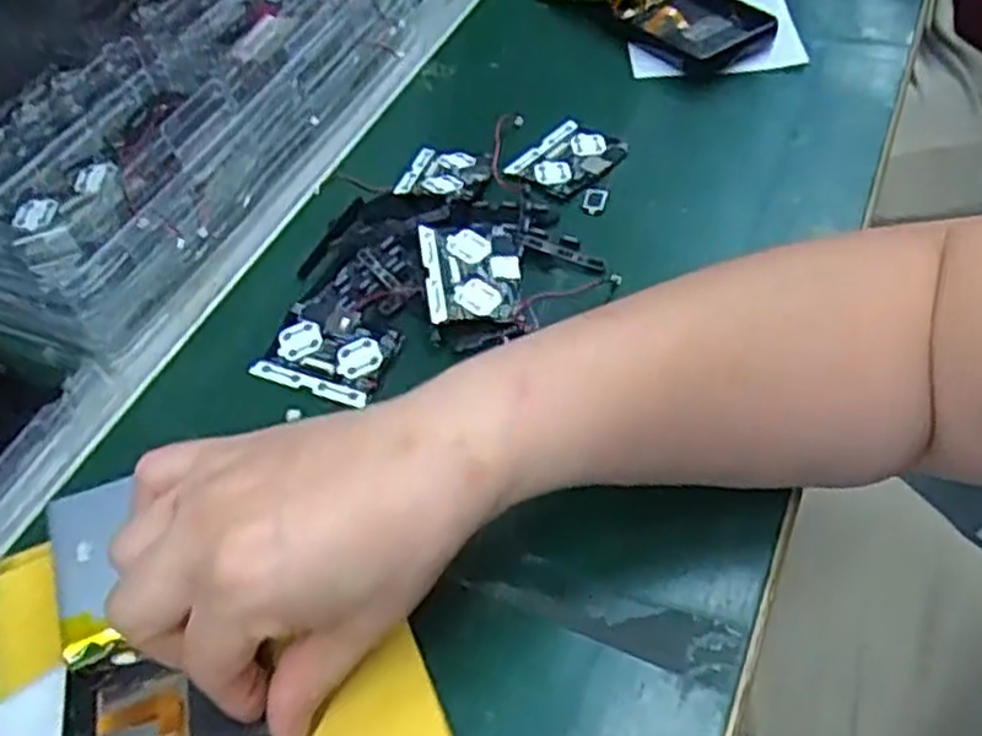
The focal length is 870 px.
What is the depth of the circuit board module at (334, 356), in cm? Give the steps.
Endpoints: (276, 335), (382, 380)
True size ~ 5.6 cm
Size in the image = sqrt((382 - 276)**2 + (380 - 335)**2) = 115 px
Distance = focal length * true size / size in the image = 870 * 5.6 / 115 = 42.4 cm
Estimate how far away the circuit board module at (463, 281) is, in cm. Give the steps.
Endpoints: (424, 275), (521, 275)
True size ~ 4.9 cm
Size in the image = 521 - 424 = 97 px
Distance = focal length * true size / size in the image = 870 * 4.9 / 97 = 43.9 cm
